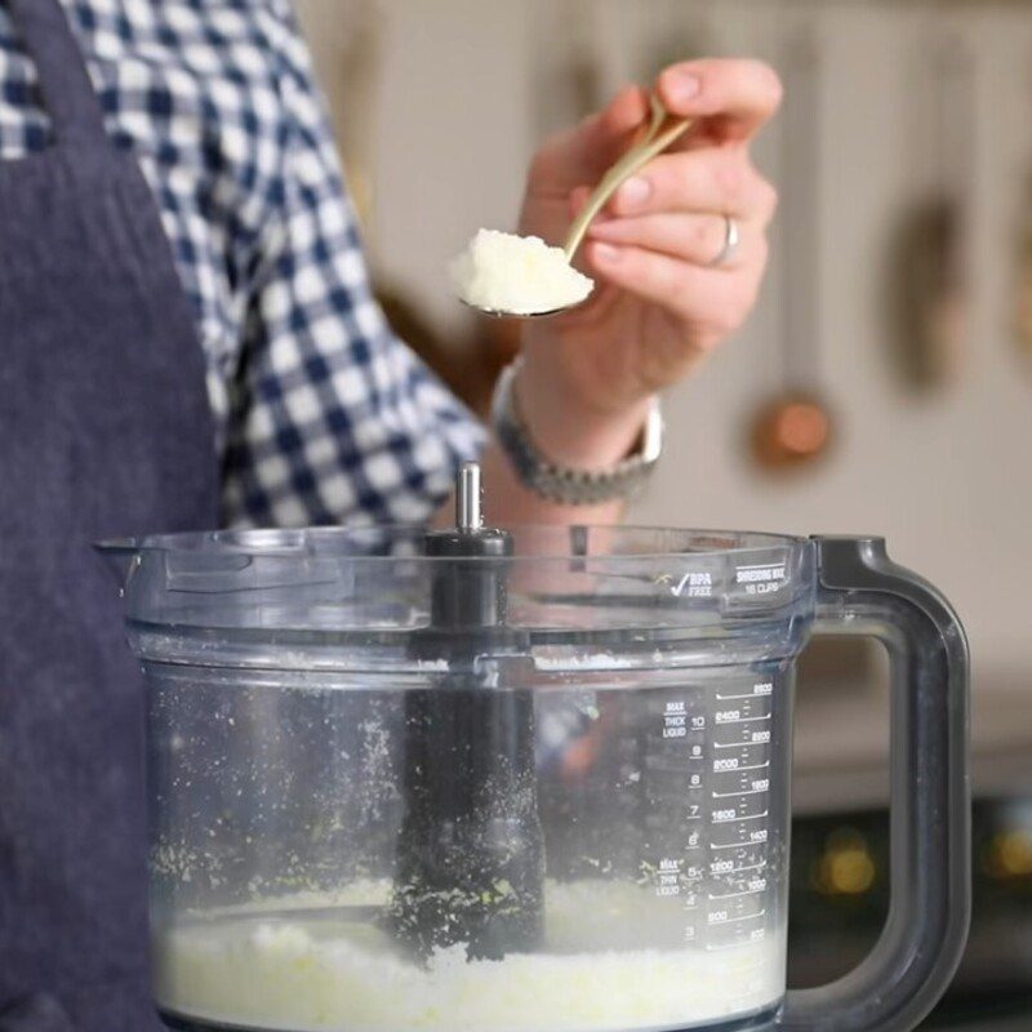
Sanity check: how long is the hanging utensil @ (799, 261) really? Roughly 0.33 m.
